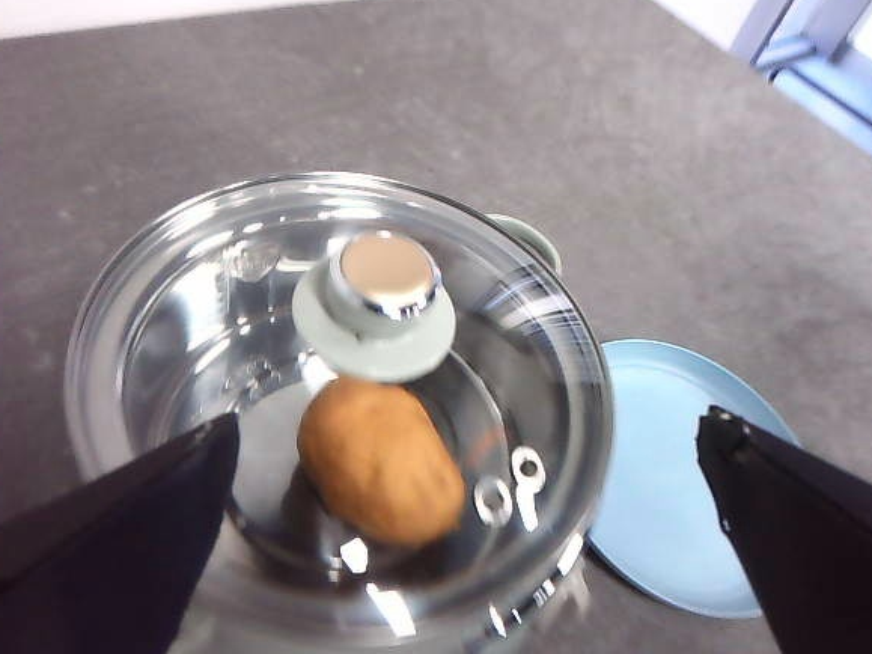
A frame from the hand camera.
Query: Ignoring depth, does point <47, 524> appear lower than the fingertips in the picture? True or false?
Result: True.
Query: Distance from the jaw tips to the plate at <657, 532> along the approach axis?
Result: The plate at <657, 532>: 24.6 centimeters.
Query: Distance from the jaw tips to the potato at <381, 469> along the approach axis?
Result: The potato at <381, 469>: 15.5 centimeters.
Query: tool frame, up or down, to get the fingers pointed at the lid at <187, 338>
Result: It's down in the gripper's frame.
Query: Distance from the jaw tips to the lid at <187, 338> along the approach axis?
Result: The lid at <187, 338>: 19.8 centimeters.
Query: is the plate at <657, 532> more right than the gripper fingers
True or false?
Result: True
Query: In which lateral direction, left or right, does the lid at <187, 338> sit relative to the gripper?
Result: Pretty sure it's left.
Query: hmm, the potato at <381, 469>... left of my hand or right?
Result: Going by the photo, left.
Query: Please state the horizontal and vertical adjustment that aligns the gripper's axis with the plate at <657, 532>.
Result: Go 12.0 centimeters right and 22.8 centimeters down.
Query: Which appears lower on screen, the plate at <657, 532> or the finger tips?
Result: In the image, the plate at <657, 532> appears lower than the finger tips.
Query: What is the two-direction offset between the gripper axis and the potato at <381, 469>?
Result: Go 4.2 centimeters left and 11.7 centimeters down.
